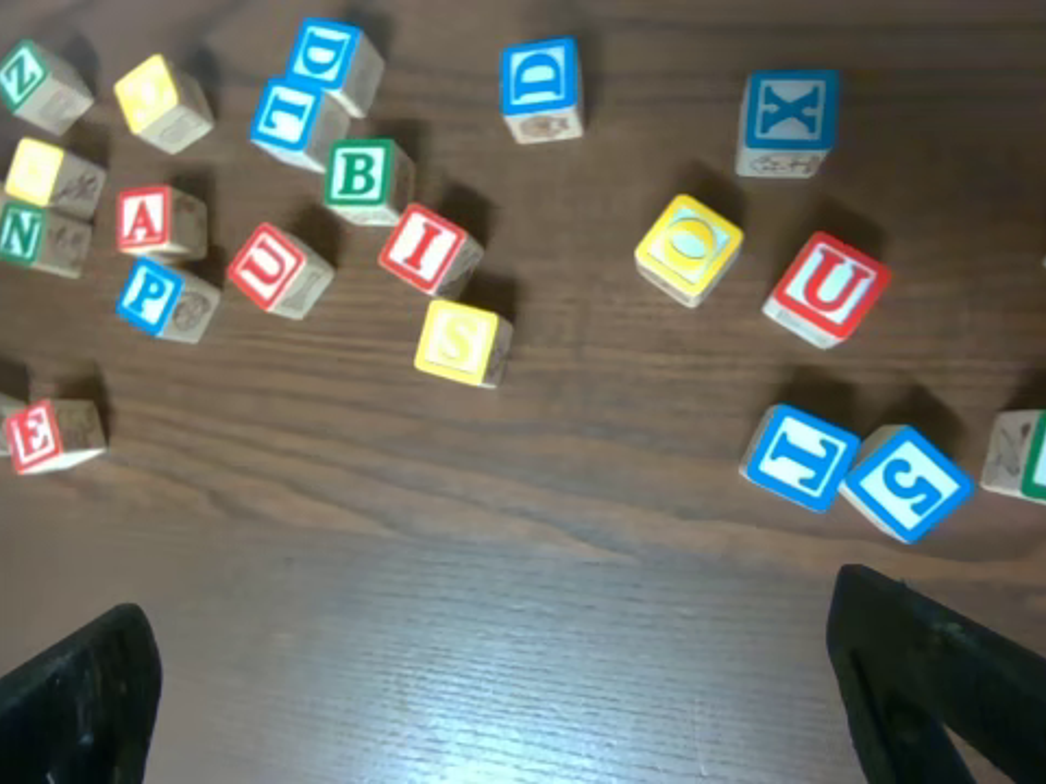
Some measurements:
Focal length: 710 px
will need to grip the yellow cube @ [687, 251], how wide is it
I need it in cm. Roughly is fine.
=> around 3 cm
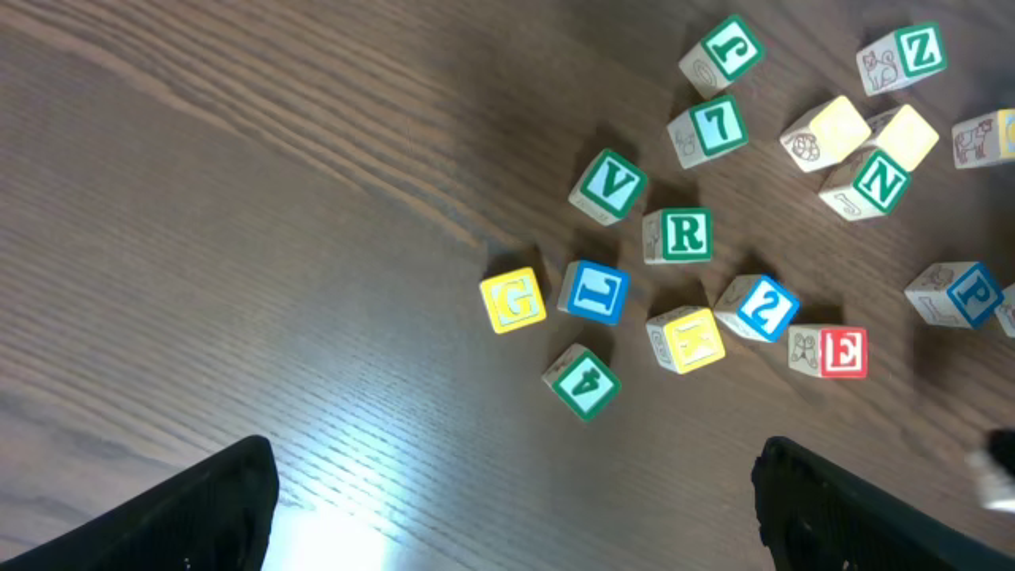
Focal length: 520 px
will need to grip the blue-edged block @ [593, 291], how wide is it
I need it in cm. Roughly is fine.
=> around 4 cm
